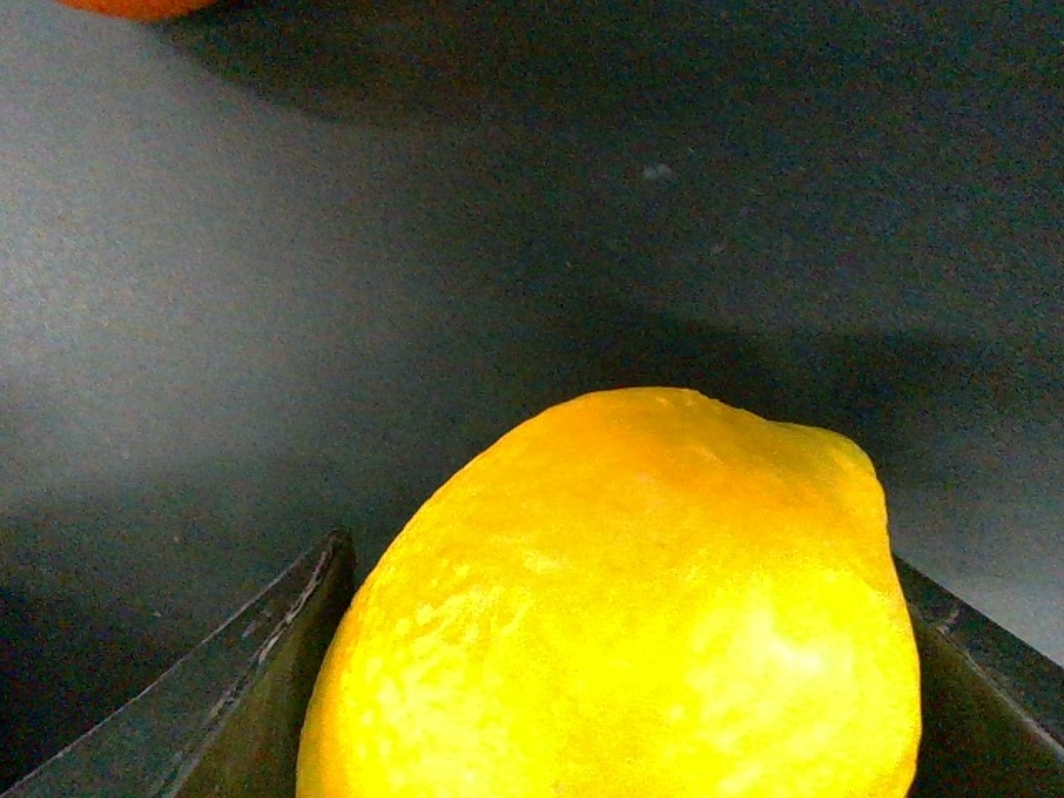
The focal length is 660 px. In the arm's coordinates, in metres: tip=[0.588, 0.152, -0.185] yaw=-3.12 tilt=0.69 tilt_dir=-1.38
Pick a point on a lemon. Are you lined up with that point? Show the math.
Lemon: at (615, 617)
Spot straight below the gripper: (584, 555)
Gap right in the image ≈ 0.006 m
Gap up in the image ≈ -0.003 m
Image right, in the arm's axes = (cos(yaw), sin(yaw)) = (cos(-3.12), sin(-3.12)) = (-1.000, -0.022)
Image up, in the arm's axes = (-sin(yaw), cos(yaw)) = (0.022, -1.000)
Move = gap right × image right + gap up × image up = 0.006 × (-1.000, -0.022) + (-0.003) × (0.022, -1.000) = (-0.006, 0.003) m
New position = tip + move = (0.588, 0.152) + (-0.006, 0.003) = (0.582, 0.155) m
Length of the move = √((-0.006)² + 0.003²) = 0.007 m
Lined up (within 0.02 m)? 0.007 < 0.02, so yes
